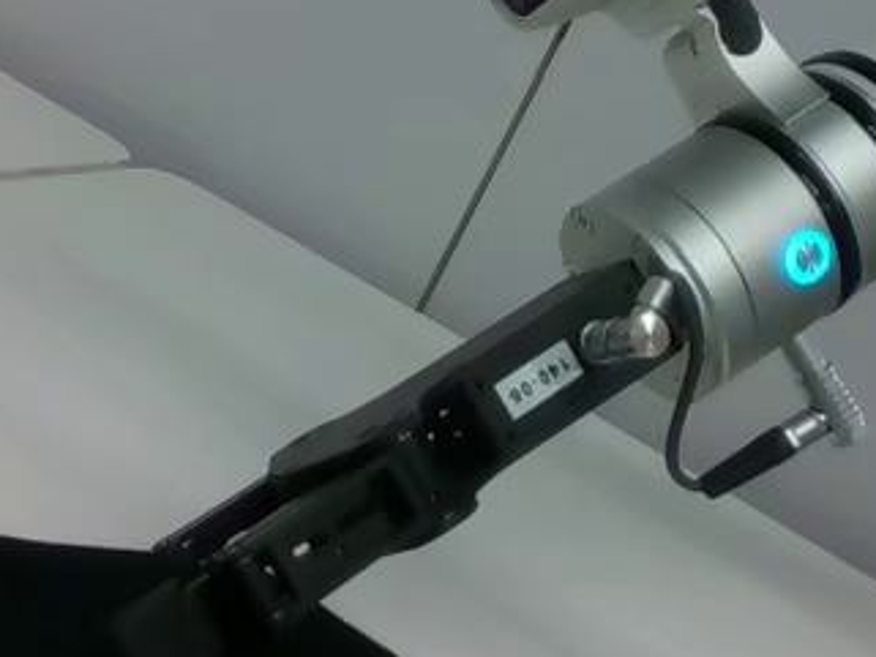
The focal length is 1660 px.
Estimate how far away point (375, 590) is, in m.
0.53
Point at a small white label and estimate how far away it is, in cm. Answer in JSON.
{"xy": [536, 383], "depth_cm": 40.9}
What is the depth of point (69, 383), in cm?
56.9
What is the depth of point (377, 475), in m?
0.40
